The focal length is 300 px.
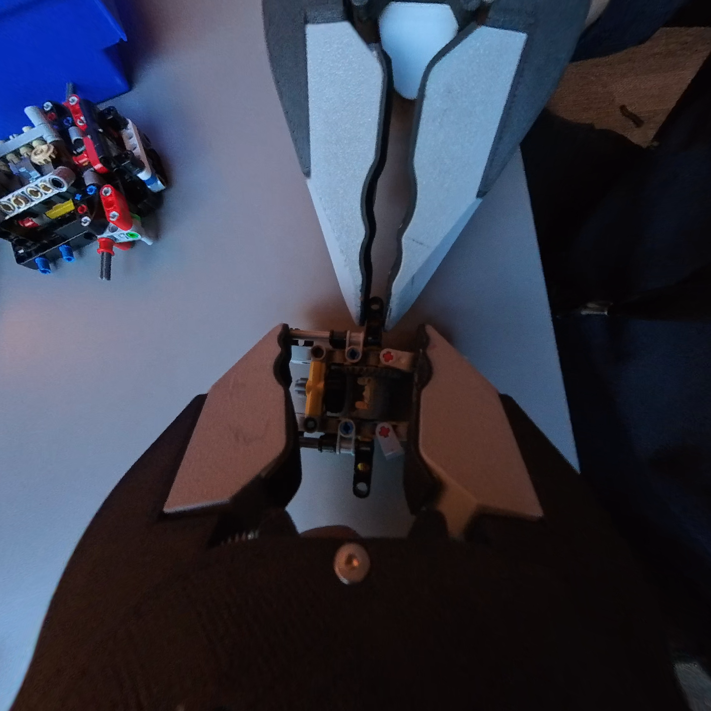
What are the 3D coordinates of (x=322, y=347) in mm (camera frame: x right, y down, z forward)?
(-15, -4, 138)

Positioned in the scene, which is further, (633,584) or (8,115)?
(8,115)

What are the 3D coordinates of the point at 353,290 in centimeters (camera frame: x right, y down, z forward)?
(-0.1, -2.8, 12.8)

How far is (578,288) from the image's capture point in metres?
0.188

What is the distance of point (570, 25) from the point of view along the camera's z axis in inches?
3.16

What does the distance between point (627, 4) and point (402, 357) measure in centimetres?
23.8

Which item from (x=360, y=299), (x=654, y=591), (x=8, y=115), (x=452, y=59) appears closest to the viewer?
(x=452, y=59)

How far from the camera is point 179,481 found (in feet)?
0.218

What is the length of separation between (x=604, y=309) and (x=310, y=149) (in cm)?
17.4

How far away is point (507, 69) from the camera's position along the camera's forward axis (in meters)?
0.086

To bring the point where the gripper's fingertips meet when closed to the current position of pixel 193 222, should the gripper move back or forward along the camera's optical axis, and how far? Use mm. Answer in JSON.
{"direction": "forward", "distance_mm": 28}

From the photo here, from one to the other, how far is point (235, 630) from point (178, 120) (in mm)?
262

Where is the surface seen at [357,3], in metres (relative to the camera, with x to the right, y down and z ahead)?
(0.001, -0.101, 0.086)

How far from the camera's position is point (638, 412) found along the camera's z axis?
0.150m

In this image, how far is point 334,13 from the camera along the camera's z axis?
8.8cm

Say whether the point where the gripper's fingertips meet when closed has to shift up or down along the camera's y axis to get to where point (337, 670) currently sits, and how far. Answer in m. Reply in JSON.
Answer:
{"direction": "down", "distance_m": 0.057}

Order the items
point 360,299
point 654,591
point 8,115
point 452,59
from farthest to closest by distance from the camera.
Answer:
point 654,591, point 8,115, point 360,299, point 452,59

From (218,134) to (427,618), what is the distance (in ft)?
0.822

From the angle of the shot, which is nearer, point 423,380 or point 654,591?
point 423,380

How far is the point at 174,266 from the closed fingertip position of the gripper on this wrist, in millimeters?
115

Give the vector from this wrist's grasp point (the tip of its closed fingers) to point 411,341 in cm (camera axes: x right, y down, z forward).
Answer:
(3.0, 0.8, 0.7)

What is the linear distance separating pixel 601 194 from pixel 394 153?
0.202 metres

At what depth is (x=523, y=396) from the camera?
15.1 centimetres

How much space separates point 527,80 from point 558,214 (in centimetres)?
21.3

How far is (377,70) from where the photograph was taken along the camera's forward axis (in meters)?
0.092

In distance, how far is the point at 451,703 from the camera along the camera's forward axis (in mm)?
37

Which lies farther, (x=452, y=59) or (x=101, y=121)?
(x=101, y=121)
